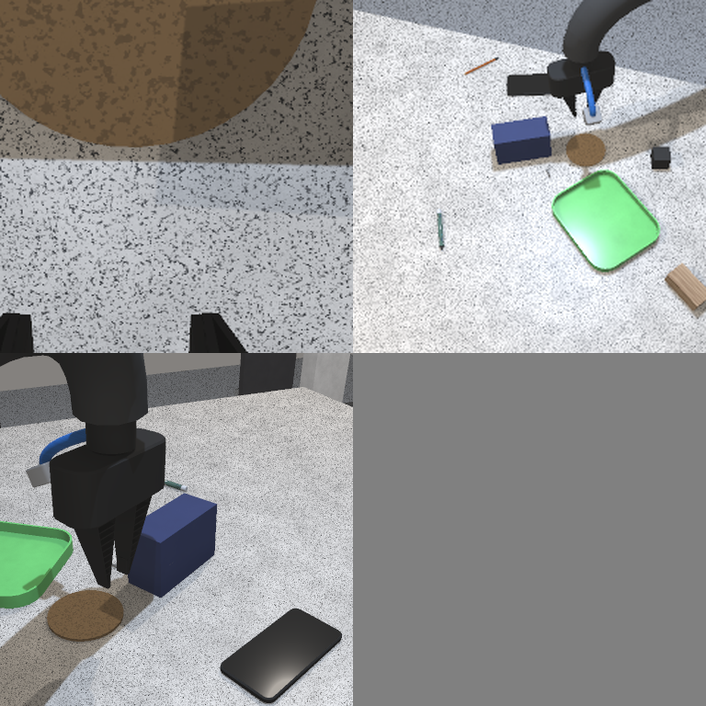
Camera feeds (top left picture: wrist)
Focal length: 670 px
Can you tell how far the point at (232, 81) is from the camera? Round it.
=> 7 inches
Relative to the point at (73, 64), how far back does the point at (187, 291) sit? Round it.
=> 2 inches
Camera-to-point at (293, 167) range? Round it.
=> 8 inches
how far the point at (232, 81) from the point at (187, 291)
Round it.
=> 3 inches
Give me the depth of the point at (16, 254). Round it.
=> 9 inches
